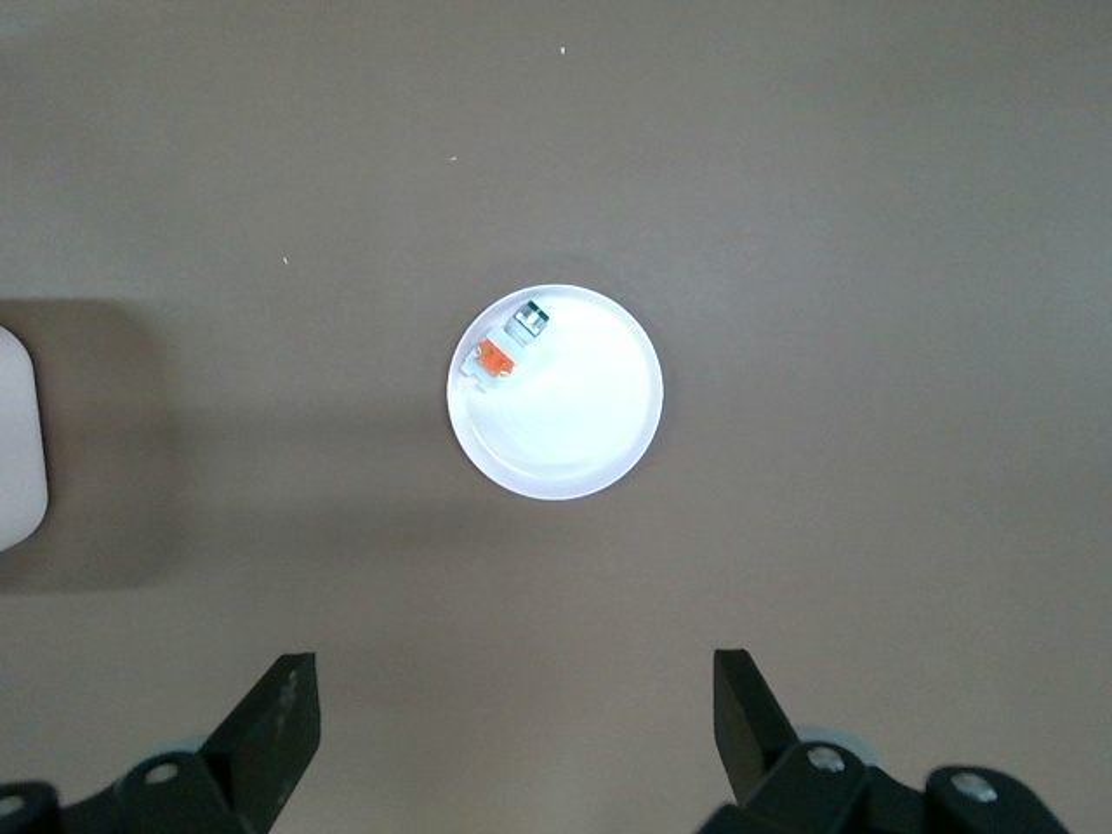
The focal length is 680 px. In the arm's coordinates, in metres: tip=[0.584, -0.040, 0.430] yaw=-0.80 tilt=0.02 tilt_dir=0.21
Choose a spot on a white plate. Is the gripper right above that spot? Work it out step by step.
White plate: pixel (574, 417)
Where the gripper would land: (538, 437)
Error right in the image ≈ 0.032 m
Error up in the image ≈ 0.017 m
Image right, in the arm's axes = (cos(yaw), sin(yaw)) = (cos(-0.80), sin(-0.80)) = (0.697, -0.717)
Image up, in the arm's axes = (-sin(yaw), cos(yaw)) = (0.717, 0.697)
Move = error right × image right + error up × image up = 0.032 × (0.697, -0.717) + 0.017 × (0.717, 0.697) = (0.034, -0.011) m
New position = tip + move = (0.584, -0.040) + (0.034, -0.011) = (0.618, -0.051) m
Distance to move = √(0.034² + (-0.011)²) = 0.036 m
Lined up (within 0.02 m)? 0.036 ≥ 0.02, so no
